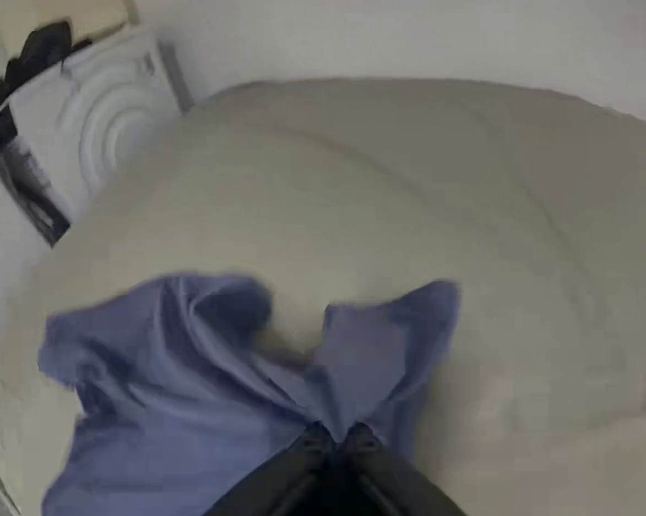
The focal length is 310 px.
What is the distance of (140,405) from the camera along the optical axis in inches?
9.35

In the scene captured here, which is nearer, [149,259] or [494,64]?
[149,259]

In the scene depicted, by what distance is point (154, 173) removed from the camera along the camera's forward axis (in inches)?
22.72

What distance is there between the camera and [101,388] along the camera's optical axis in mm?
248

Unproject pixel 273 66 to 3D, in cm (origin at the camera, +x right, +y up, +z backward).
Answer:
(-16.5, 63.2, -91.0)

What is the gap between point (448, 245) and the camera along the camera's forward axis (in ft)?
0.991

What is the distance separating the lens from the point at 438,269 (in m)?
0.283

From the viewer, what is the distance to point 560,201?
323mm

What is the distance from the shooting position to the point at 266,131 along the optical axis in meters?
0.586

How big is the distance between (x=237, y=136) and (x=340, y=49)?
49.7cm

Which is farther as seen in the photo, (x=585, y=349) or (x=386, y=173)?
(x=386, y=173)

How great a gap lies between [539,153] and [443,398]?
43.1 centimetres

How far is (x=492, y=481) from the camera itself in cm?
15.5

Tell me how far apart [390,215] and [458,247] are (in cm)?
8.6

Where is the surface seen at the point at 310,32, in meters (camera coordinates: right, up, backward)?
(-0.047, 0.693, -0.804)

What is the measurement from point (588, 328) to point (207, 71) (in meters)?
1.234

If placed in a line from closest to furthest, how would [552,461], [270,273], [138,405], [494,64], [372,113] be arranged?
[552,461] < [138,405] < [270,273] < [372,113] < [494,64]

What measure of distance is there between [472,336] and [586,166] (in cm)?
39.7

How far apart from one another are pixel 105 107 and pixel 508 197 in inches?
37.24

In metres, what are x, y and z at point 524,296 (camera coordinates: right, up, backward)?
(0.183, -0.031, -0.245)

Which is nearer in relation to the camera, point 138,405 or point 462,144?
point 138,405

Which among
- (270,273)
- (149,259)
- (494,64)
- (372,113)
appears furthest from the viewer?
(494,64)

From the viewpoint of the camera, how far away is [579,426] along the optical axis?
159 mm
